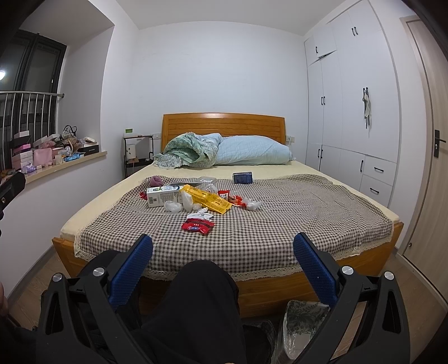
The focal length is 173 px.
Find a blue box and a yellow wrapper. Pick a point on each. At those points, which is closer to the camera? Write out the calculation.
Blue box: at (242, 177), depth ≈ 112.3 cm
Yellow wrapper: at (208, 200), depth ≈ 71.0 cm
Compare the depths: 71.0 < 112.3
Closer: yellow wrapper
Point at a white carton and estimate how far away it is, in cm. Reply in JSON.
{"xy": [165, 196], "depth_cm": 73.2}
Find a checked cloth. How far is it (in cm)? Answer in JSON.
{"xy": [280, 224], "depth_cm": 61.3}
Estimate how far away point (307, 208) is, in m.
0.759
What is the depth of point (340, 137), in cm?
165.4
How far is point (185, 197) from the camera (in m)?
0.681
